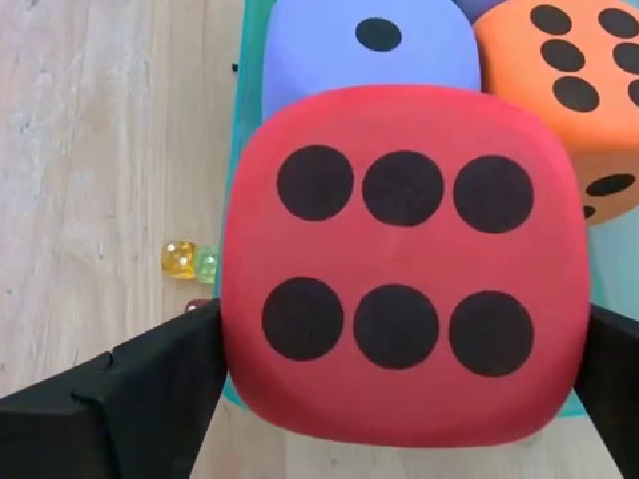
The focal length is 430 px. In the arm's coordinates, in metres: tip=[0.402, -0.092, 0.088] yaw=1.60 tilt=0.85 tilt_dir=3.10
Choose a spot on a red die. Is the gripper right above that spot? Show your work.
Red die: pixel (406, 260)
Spot straight below the gripper: (391, 315)
Error right in the picture: about -0.001 m
Error up in the picture: about 0.003 m
Picture right, in the arm's axes = (cos(yaw), sin(yaw)) = (cos(1.60), sin(1.60)) = (-0.029, 1.000)
Picture up, in the arm's axes = (-sin(yaw), cos(yaw)) = (-1.000, -0.029)
Move = error right * picture right + error up * picture up = -0.001 * (-0.029, 1.000) + 0.003 * (-1.000, -0.029) = (-0.003, -0.001) m
Goal = tip + move = (0.402, -0.092) + (-0.003, -0.001) = (0.399, -0.093) m
Length of the move = sqrt((-0.003)^2 + (-0.001)^2) = 0.003 m
Lined up (within 0.02 m)? 0.003 < 0.02, so yes
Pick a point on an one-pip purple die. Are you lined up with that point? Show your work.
One-pip purple die: pixel (344, 44)
Spot straight below the gripper: (391, 315)
Error right in the picture: about -0.013 m
Error up in the picture: about 0.093 m
Picture right, in the arm's axes = (cos(yaw), sin(yaw)) = (cos(1.60), sin(1.60)) = (-0.029, 1.000)
Picture up, in the arm's axes = (-sin(yaw), cos(yaw)) = (-1.000, -0.029)
Move = error right * picture right + error up * picture up = -0.013 * (-0.029, 1.000) + 0.093 * (-1.000, -0.029) = (-0.093, -0.016) m
Goal = tip + move = (0.402, -0.092) + (-0.093, -0.016) = (0.309, -0.108) m
Length of the move = sqrt((-0.093)^2 + (-0.016)^2) = 0.094 m
Lined up (within 0.02 m)? 0.094 >= 0.02, so no
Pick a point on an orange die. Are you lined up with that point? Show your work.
Orange die: pixel (583, 64)
Spot straight below the gripper: (391, 315)
Error right in the picture: about 0.073 m
Error up in the picture: about 0.094 m
Picture right, in the arm's axes = (cos(yaw), sin(yaw)) = (cos(1.60), sin(1.60)) = (-0.029, 1.000)
Picture up, in the arm's axes = (-sin(yaw), cos(yaw)) = (-1.000, -0.029)
Move = error right * picture right + error up * picture up = 0.073 * (-0.029, 1.000) + 0.094 * (-1.000, -0.029) = (-0.096, 0.070) m
Goal = tip + move = (0.402, -0.092) + (-0.096, 0.070) = (0.306, -0.022) m
Length of the move = sqrt((-0.096)^2 + 0.070^2) = 0.119 m
Lined up (within 0.02 m)? 0.119 >= 0.02, so no
